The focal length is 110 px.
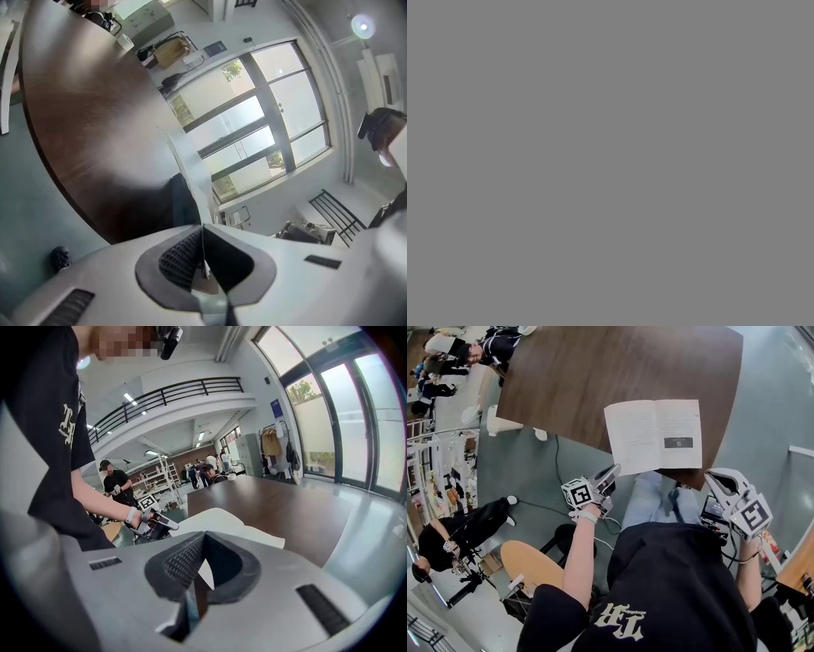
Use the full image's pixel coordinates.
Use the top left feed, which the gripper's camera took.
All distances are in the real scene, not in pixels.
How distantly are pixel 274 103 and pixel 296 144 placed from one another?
4.632ft

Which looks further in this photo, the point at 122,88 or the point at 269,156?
the point at 269,156

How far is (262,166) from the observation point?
3.186m

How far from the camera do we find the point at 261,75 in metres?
2.405

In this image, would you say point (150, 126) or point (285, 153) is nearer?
point (150, 126)

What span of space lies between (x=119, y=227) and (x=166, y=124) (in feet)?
1.619

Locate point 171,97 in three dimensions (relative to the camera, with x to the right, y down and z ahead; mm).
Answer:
(-829, -1733, 2716)

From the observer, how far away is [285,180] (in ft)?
9.618

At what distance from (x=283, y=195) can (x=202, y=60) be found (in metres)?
4.195

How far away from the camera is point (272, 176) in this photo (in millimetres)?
3266

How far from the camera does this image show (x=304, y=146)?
2.919 m

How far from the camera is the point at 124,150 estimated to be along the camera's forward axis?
224mm

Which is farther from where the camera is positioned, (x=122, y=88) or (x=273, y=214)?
(x=273, y=214)

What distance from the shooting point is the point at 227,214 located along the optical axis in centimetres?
325.0

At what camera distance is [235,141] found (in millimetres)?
3001

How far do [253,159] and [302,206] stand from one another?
2367 mm

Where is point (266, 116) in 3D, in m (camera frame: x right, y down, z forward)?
(1.656, -1.233, 2.742)

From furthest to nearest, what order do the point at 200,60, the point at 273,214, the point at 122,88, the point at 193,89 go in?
the point at 273,214 > the point at 193,89 > the point at 200,60 > the point at 122,88

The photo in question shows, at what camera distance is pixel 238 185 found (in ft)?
11.217

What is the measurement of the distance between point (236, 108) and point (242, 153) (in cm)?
120.3

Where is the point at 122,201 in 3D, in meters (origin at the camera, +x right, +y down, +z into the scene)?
(-0.140, 0.065, 0.168)

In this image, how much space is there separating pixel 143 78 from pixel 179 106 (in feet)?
8.204

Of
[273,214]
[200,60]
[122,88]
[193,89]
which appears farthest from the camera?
[273,214]
